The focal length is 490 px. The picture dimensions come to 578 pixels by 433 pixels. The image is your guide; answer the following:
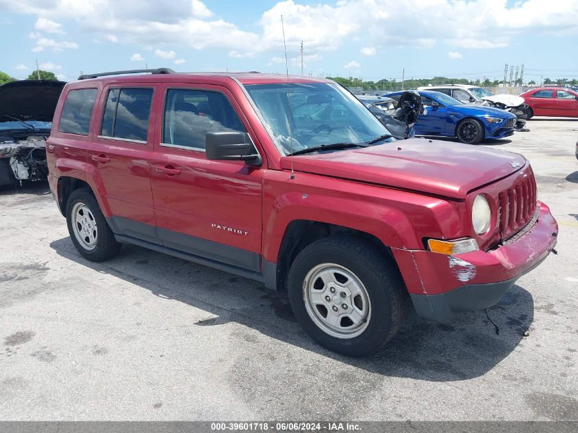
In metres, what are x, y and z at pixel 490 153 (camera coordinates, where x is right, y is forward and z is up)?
(1.55, 3.75, 0.48)

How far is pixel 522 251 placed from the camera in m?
3.12

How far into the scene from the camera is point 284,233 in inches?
135

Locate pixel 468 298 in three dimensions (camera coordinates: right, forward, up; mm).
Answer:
(1059, 2882, -484)

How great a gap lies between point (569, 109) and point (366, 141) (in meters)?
21.8

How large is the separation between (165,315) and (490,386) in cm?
252

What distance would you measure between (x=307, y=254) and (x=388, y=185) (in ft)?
2.42

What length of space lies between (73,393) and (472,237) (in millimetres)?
2613

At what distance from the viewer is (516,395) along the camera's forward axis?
9.53 ft

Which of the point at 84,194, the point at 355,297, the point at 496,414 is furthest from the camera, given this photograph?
the point at 84,194

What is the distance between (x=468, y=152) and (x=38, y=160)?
7.75 meters

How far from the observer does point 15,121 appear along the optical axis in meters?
9.07

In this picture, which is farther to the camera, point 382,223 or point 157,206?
point 157,206

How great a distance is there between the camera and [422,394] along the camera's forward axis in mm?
2945

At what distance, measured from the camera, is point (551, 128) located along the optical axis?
1882 centimetres

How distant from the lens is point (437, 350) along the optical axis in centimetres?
343

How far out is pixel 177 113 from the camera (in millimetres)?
4137

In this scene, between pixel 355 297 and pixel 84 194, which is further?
pixel 84 194

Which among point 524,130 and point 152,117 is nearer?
point 152,117

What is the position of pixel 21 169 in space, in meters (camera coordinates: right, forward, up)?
(-4.70, 8.60, 0.82)

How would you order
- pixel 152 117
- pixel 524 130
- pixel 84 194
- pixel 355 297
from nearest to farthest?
pixel 355 297, pixel 152 117, pixel 84 194, pixel 524 130

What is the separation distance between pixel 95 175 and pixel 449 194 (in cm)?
350

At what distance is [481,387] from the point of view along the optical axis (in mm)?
2997
